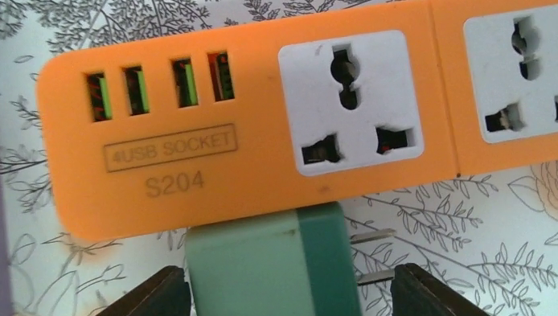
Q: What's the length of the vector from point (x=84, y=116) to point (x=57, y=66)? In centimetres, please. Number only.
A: 1.4
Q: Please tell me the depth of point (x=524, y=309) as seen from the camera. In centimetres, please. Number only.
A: 11.9
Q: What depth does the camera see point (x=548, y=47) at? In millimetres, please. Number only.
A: 90
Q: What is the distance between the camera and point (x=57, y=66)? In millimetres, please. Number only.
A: 87
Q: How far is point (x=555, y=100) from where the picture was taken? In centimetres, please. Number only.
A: 9.1
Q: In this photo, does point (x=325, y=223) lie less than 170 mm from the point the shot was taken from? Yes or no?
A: yes
